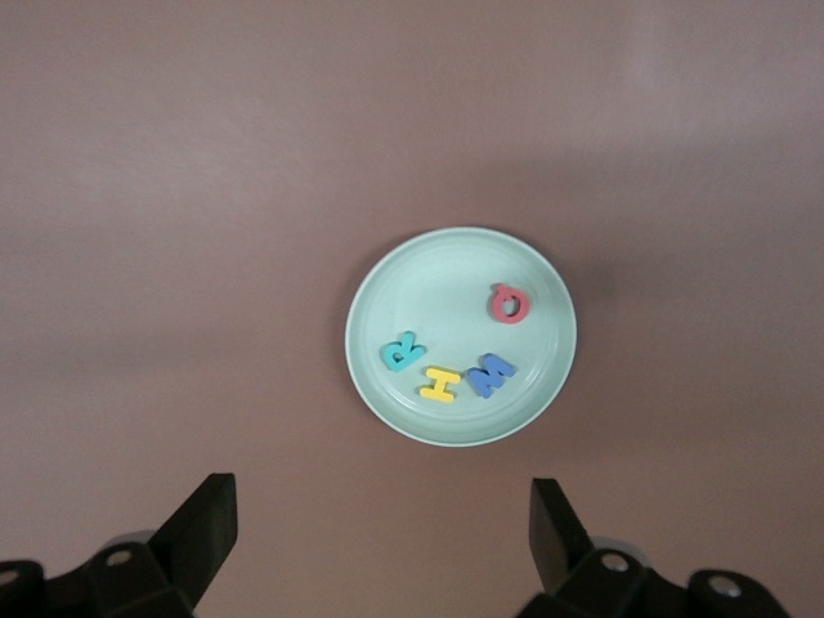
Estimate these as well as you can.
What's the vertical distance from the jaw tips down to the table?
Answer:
Approximately 0.291 m.
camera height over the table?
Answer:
Approximately 0.431 m.
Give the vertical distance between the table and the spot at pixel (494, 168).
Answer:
Approximately 0.000 m.
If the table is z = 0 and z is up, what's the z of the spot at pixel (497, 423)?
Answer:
Approximately 0.017 m.
